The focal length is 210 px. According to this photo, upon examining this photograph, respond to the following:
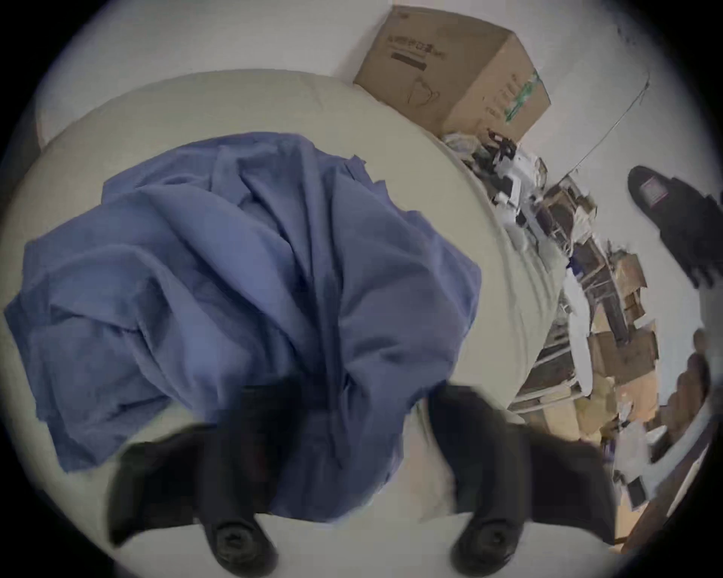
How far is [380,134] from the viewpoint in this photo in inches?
14.51

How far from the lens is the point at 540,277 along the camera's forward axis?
386mm

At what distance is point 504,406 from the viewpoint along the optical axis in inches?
7.74

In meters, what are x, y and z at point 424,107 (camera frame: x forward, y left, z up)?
(0.522, -0.207, 0.609)

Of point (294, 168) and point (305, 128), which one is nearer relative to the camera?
point (294, 168)

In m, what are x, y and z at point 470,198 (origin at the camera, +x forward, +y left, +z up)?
(0.400, -0.236, 0.200)

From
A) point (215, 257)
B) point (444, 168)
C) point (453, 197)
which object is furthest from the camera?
point (444, 168)

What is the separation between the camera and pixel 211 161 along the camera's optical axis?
185mm

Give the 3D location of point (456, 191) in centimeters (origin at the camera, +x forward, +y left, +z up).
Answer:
(38.0, -19.3, 20.1)

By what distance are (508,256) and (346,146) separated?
353mm

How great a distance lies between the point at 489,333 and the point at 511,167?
54.1 cm

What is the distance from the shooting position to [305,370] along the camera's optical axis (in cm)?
15.3

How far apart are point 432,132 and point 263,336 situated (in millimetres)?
733

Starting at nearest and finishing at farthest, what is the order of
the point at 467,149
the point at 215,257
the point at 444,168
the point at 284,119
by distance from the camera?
the point at 215,257
the point at 284,119
the point at 444,168
the point at 467,149

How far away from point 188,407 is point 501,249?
19.40 inches

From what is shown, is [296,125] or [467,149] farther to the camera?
[467,149]

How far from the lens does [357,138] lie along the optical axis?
31.6cm

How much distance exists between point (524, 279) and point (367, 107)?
23.79 inches

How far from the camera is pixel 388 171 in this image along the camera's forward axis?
0.291m

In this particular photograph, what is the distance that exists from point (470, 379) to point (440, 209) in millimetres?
244

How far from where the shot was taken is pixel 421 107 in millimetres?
529

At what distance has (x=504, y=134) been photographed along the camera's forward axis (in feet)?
1.970

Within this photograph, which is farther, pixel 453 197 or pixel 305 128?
pixel 453 197
